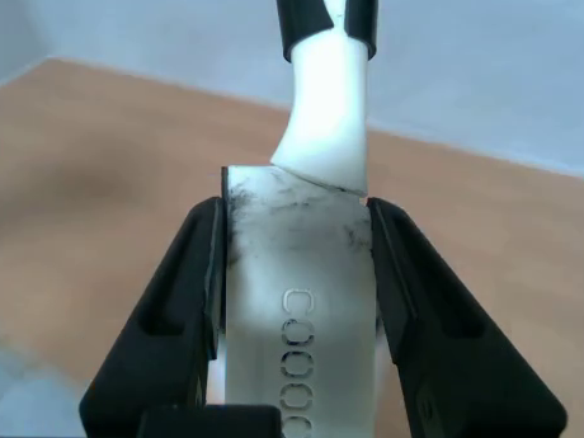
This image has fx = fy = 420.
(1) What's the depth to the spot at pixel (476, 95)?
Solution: approximately 59.8 cm
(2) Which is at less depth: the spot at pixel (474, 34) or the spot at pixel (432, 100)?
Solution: the spot at pixel (474, 34)
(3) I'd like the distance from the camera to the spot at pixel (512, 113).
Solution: approximately 59.1 cm
